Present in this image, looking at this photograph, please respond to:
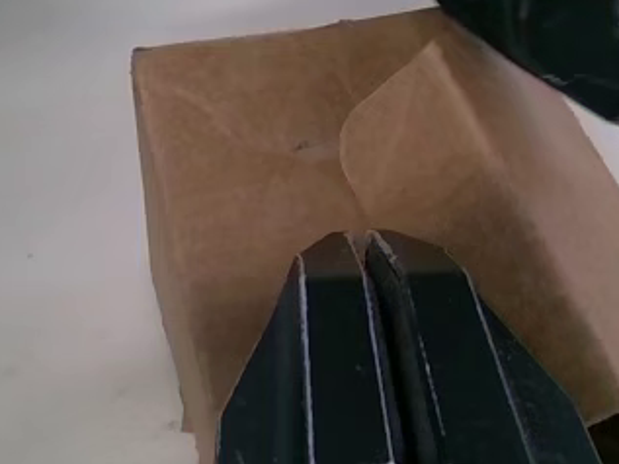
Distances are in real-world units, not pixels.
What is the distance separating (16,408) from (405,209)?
9.0cm

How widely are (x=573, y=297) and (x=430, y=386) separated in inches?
1.18

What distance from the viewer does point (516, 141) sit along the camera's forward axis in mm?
107

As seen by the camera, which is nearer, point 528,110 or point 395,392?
point 395,392

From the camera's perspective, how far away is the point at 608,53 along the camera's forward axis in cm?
9.4

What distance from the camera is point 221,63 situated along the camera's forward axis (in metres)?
0.12

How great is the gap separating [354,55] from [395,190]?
0.088 feet

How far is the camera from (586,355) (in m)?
0.08

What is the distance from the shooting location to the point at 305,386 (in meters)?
0.06

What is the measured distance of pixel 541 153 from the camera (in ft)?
0.36

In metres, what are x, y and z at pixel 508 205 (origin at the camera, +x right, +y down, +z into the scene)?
(0.025, -0.003, 0.096)

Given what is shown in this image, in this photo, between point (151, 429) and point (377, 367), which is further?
point (151, 429)

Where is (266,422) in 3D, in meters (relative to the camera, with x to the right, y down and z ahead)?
(-0.004, 0.016, 0.064)

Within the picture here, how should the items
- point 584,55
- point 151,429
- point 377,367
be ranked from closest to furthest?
point 377,367
point 584,55
point 151,429

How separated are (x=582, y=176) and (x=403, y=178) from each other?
2.7cm

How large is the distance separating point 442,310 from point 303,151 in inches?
1.78

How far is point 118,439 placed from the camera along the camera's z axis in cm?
14.7

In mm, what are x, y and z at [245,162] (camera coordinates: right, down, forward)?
(-9, -10, 114)

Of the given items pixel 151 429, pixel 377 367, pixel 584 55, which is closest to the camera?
pixel 377 367

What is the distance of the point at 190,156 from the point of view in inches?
4.47

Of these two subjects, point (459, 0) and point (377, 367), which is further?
point (459, 0)

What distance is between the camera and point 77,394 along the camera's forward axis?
0.15m

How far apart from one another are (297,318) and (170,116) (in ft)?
0.18
